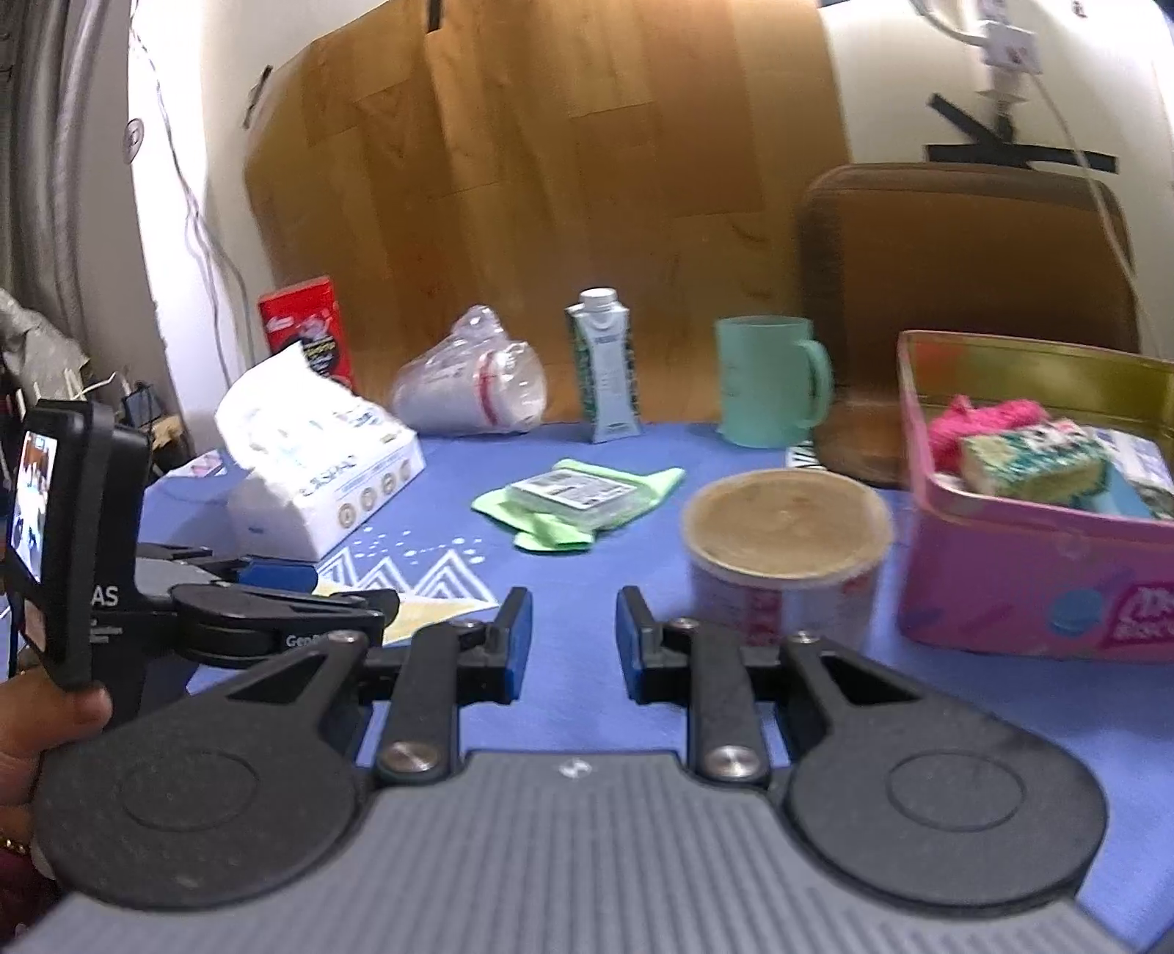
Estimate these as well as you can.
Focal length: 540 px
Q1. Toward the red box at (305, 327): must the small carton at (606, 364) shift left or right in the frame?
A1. Left

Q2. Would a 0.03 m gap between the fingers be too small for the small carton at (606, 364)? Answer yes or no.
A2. Yes

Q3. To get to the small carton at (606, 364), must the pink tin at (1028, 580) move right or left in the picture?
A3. Left

